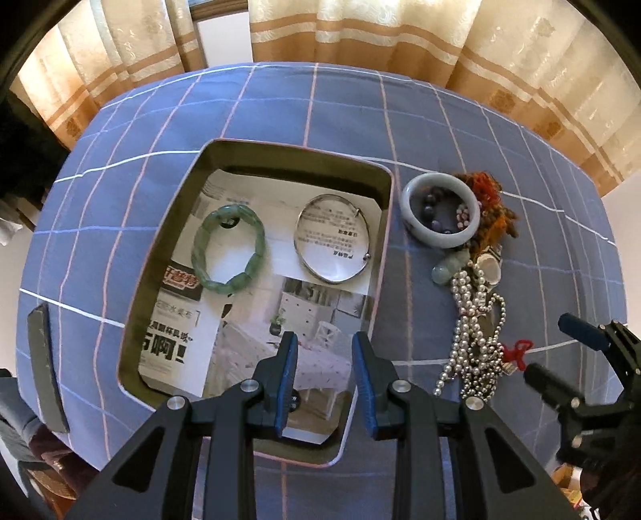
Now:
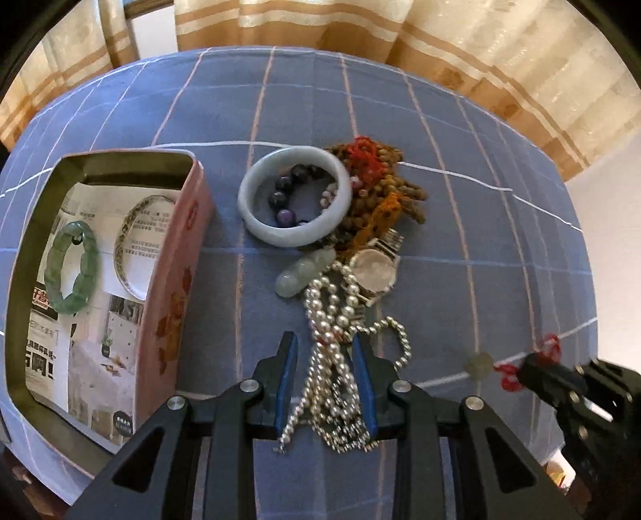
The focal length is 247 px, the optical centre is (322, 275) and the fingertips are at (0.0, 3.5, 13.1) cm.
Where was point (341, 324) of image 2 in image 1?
[475, 303]
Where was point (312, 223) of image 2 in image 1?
[462, 232]
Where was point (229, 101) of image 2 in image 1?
[363, 121]
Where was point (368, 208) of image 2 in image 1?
[486, 224]
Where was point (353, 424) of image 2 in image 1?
[481, 377]
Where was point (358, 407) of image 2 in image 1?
[486, 364]
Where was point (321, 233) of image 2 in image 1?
[464, 240]
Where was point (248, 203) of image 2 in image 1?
[411, 213]
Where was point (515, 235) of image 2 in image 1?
[567, 247]
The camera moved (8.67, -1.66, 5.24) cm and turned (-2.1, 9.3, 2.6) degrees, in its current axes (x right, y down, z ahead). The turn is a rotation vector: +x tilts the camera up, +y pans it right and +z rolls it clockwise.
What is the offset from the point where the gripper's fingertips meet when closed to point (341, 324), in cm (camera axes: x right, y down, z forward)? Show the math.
Match in image 1: (475, 303)
Lens distortion: too large to triangulate
Estimated depth ≈ 14.1 cm
Right of the camera = (x - centre x) · depth / focal length = (341 - 322) · 14.1 / 247 = 1.1 cm
Down from the camera = (y - centre y) · depth / focal length = (324 - 275) · 14.1 / 247 = 2.8 cm
From the fingertips = (right, down, depth) - fingertips = (1.1, 2.8, 14.1) - (0.0, 3.5, 13.1) = (1.1, -0.7, 1.0) cm
Between the fingers? maybe
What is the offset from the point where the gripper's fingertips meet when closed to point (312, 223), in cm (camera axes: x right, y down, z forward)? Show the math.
Match in image 1: (462, 232)
Lens distortion: too large to triangulate
Estimated depth ≈ 13.5 cm
Right of the camera = (x - centre x) · depth / focal length = (312 - 322) · 13.5 / 247 = -0.5 cm
Down from the camera = (y - centre y) · depth / focal length = (223 - 275) · 13.5 / 247 = -2.8 cm
From the fingertips = (right, down, depth) - fingertips = (-0.5, -2.8, 13.5) - (0.0, 3.5, 13.1) = (-0.5, -6.3, 0.4) cm
Between the fingers? no
